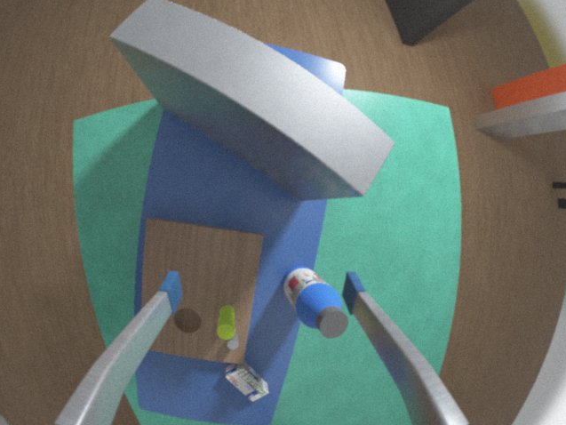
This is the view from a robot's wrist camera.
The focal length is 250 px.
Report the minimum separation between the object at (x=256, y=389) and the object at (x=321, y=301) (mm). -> 127 mm
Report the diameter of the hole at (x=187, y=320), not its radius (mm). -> 39 mm
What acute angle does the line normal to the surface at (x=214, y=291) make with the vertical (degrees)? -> 0°
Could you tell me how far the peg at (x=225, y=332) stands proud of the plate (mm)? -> 58 mm
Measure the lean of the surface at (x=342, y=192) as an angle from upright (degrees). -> 0°
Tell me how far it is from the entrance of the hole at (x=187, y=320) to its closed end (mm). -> 17 mm
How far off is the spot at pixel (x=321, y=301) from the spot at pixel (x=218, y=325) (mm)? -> 123 mm
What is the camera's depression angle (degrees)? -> 79°
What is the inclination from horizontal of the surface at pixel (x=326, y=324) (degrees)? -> 1°
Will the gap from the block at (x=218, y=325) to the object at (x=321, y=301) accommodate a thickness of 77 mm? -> No
